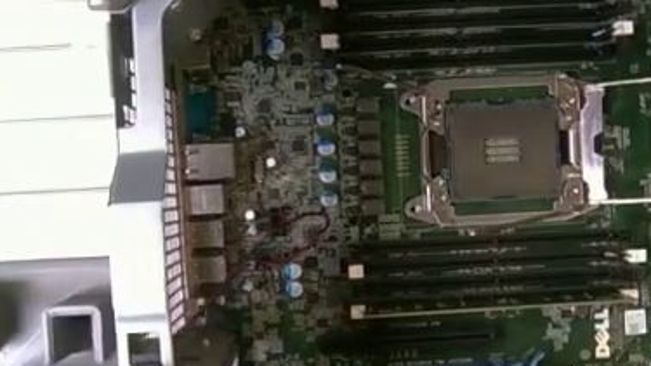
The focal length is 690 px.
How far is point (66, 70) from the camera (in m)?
0.37
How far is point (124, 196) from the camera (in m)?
0.21
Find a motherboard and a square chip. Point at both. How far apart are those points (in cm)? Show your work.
Motherboard: pixel (474, 195), depth: about 35.5 cm
Square chip: pixel (502, 144), depth: about 35.5 cm
Offset in the image plane: about 3.0 cm
Depth offset = 35.5 - 35.5 = 0.0 cm
Distance = sqrt(offset in the image plane^2 + depth offset^2) = sqrt(3.0^2 + 0.0^2) = 3.0 cm
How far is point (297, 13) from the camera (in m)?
0.35
